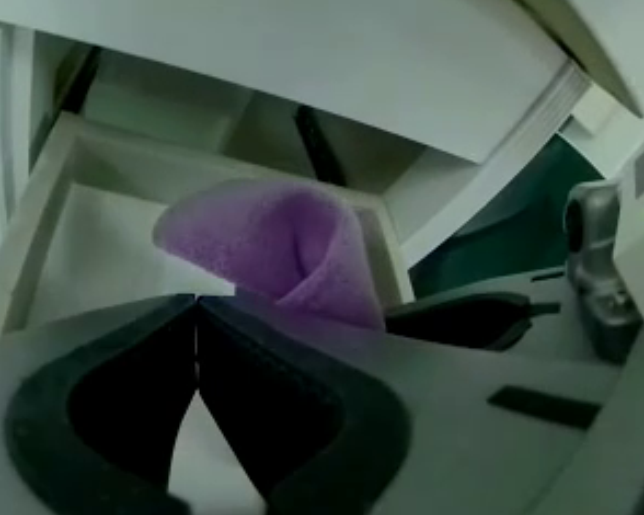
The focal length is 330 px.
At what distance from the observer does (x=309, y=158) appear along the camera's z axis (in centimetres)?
38.6

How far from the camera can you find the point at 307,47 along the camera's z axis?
11.6cm

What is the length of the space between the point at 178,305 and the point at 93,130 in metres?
0.13

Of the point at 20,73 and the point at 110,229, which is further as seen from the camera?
the point at 110,229

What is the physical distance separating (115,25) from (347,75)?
101mm

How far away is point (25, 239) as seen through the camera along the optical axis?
0.11m

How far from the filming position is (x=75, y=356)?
0.201ft

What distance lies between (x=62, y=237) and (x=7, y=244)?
0.216 feet

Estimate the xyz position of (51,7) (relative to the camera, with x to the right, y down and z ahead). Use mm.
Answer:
(-89, -82, 64)

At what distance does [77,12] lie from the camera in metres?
0.07

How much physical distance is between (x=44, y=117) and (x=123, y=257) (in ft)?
0.34

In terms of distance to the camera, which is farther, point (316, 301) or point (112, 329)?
point (316, 301)

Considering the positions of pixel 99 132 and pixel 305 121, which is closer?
pixel 99 132

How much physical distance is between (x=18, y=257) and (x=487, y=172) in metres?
0.28

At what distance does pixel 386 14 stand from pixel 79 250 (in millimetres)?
211

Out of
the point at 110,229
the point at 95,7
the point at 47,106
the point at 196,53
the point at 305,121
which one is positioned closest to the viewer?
the point at 95,7

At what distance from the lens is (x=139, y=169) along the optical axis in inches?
7.14

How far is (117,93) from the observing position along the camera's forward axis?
490 millimetres

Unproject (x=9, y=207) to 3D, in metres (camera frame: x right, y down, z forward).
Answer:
(-0.183, -0.016, 0.142)

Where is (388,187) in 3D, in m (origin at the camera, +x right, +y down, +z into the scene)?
(0.061, -0.059, 0.306)

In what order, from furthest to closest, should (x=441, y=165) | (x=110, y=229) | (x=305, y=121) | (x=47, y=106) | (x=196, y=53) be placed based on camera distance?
(x=305, y=121) > (x=441, y=165) > (x=110, y=229) > (x=47, y=106) > (x=196, y=53)

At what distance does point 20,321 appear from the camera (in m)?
0.12

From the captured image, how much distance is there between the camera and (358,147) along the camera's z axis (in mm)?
338
